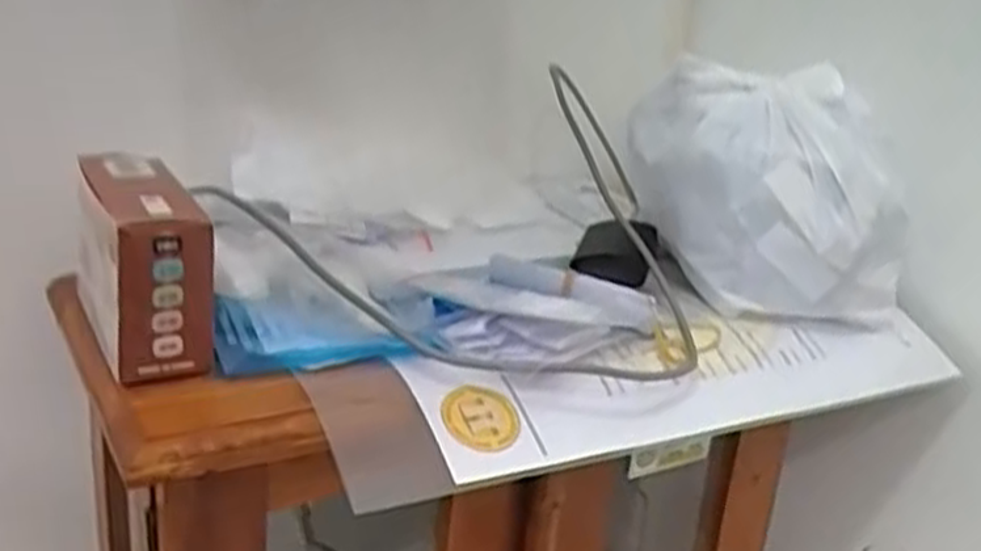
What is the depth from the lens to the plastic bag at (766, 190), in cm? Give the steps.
Opposite edges: (635, 194), (901, 195)
Physical size across the line of sight ≈ 13.7 cm
Apparent size = √((901 − 635)² + (195 − 194)²) = 266 px
Focal length ≈ 960 px
Distance = focal length × physical size / apparent size = 960 × 13.7 / 266 = 49.4 cm
